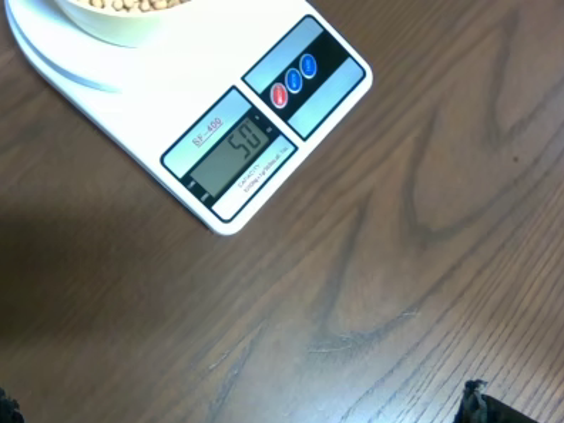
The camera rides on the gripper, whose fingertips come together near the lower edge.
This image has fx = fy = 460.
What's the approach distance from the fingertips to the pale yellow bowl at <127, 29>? 191 mm.
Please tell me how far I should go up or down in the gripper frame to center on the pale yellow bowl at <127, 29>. 73 mm up.
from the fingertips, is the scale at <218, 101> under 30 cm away Yep.
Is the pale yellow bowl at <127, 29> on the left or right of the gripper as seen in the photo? Left.
